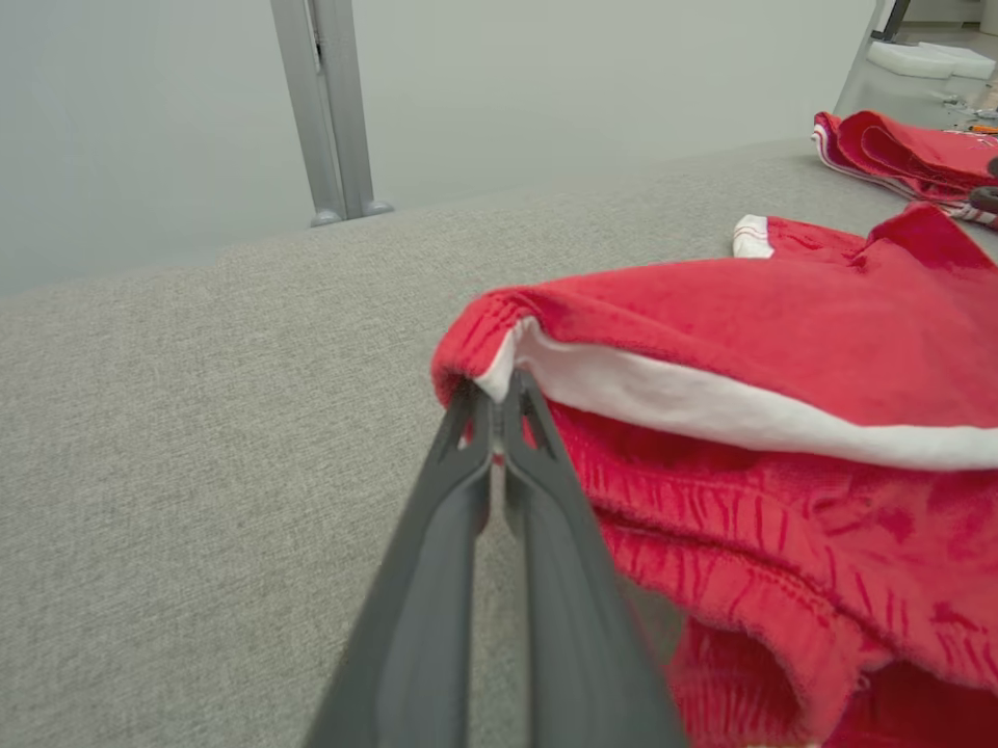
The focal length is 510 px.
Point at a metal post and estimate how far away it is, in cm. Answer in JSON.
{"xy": [339, 103], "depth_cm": 58.2}
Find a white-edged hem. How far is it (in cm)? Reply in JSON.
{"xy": [496, 389], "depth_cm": 9.1}
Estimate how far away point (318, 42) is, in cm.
53.8
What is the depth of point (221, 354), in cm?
23.1
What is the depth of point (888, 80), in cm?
263.4
